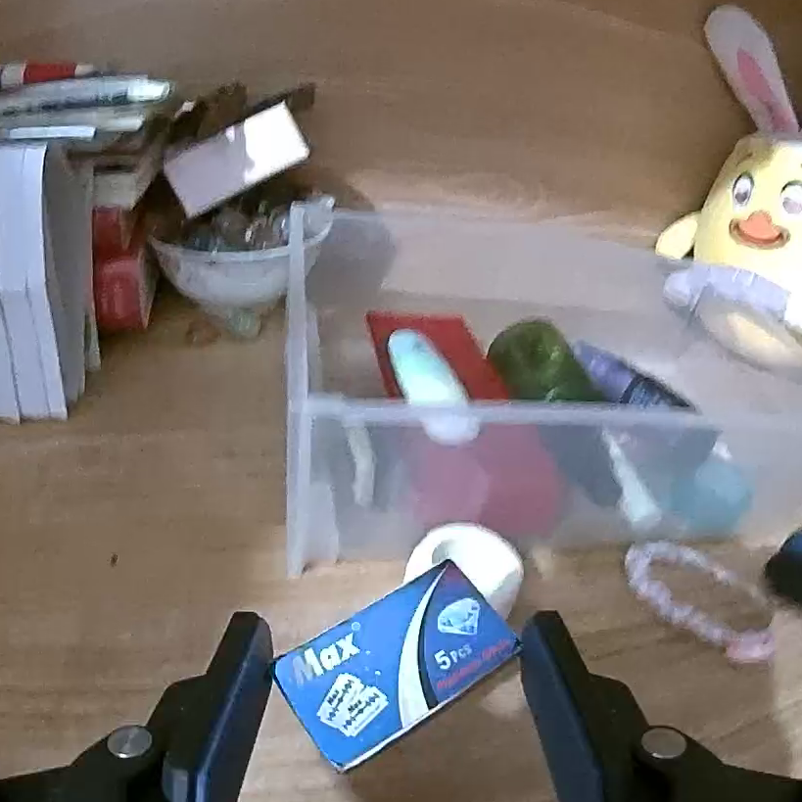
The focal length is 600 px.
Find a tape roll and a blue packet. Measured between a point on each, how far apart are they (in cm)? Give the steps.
Tape roll: at (483, 555), depth ≈ 20.6 cm
Blue packet: at (368, 680), depth ≈ 11.3 cm
Gap in the image plane ≈ 3.7 cm
Depth gap = 20.6 - 11.3 = 9.3 cm
Distance = √(gap in the image plane² + depth gap²) = √(3.7² + 9.3²) = 10.0 cm
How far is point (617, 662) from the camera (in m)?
0.205
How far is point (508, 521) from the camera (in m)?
0.220
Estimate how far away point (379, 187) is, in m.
0.376
